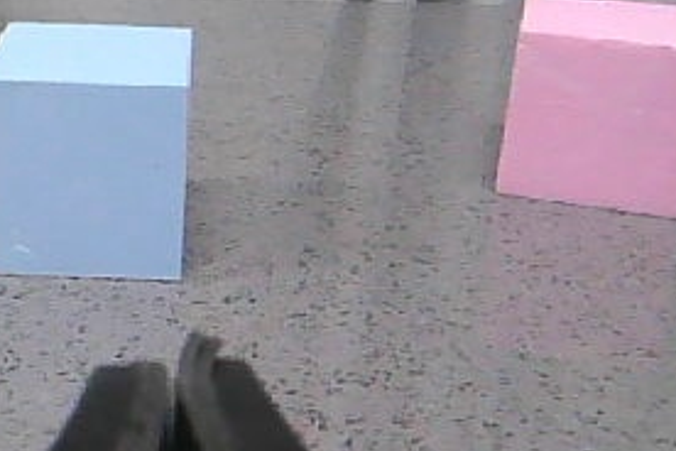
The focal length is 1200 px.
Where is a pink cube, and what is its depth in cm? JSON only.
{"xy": [615, 79], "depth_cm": 39.9}
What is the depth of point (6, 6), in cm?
65.7
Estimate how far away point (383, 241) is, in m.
0.387
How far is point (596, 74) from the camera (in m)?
0.401
